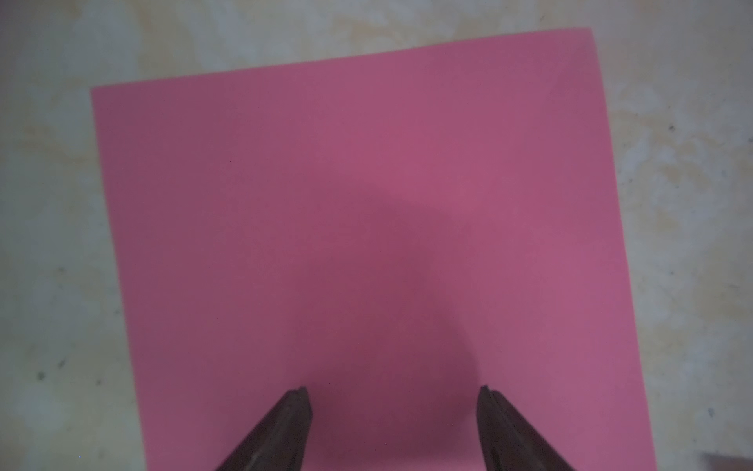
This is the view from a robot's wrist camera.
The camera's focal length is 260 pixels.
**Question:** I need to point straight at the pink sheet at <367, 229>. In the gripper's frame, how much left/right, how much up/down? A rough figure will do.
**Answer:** You'd move 1 cm left and 5 cm up.

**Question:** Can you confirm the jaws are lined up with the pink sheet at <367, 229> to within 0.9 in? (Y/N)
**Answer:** N

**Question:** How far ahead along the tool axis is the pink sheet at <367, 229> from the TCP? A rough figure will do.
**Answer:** About 2 cm along the axis.

